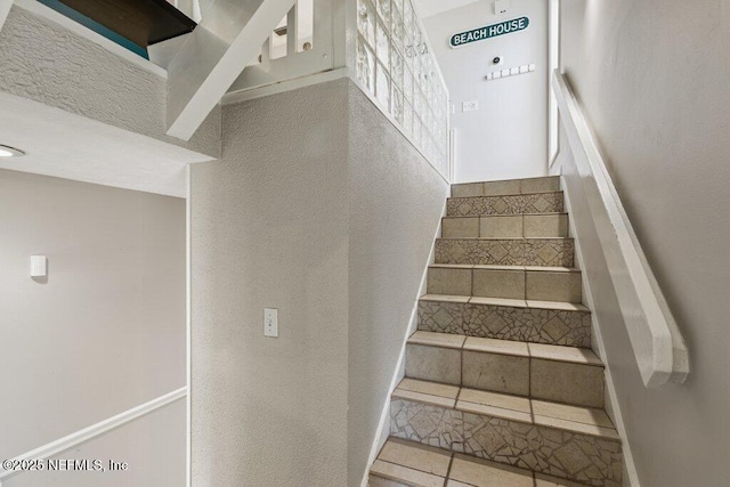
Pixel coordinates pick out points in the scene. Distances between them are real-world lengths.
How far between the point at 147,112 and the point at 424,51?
1745 millimetres

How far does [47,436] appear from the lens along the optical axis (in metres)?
1.80

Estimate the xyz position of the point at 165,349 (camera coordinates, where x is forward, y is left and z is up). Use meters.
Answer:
(2.43, 1.53, -0.81)

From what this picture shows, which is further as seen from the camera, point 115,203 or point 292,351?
point 115,203

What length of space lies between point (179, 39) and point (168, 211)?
1704mm

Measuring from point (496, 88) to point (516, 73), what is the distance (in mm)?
230

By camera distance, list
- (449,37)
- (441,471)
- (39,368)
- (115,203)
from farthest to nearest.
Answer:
1. (449,37)
2. (115,203)
3. (39,368)
4. (441,471)

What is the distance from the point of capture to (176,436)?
251 centimetres

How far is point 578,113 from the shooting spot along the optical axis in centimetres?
182

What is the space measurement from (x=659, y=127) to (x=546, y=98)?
2.94 metres

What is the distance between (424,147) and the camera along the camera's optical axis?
214 cm

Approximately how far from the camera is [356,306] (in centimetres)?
111

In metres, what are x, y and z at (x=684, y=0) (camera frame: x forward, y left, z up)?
(0.78, -0.79, 0.60)

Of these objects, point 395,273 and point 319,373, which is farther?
point 395,273

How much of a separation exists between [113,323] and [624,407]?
2.79 meters

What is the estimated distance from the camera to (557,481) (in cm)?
119

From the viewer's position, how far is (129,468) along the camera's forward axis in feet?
7.10

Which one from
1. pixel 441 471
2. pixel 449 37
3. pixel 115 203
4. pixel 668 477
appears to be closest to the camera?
pixel 668 477

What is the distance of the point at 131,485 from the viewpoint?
219 centimetres

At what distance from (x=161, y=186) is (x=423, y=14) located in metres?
3.79

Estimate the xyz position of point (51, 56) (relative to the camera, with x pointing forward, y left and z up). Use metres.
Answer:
(0.78, 0.77, 0.46)

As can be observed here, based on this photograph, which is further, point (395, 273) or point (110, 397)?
point (110, 397)

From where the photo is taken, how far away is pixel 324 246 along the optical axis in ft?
3.51
